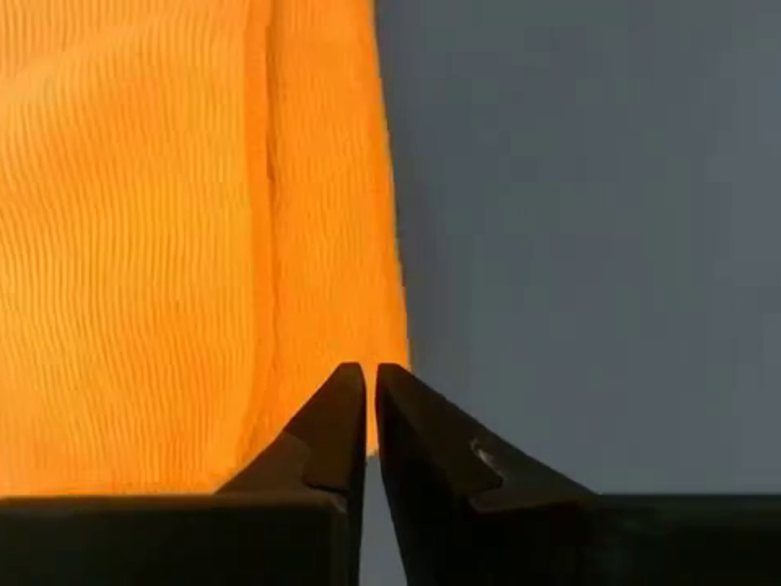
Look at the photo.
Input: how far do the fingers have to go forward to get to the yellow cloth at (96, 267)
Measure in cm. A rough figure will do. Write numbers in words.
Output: four centimetres
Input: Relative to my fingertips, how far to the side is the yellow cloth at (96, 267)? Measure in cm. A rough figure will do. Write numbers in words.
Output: seven centimetres to the left
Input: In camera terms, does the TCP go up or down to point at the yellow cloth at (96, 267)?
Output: up
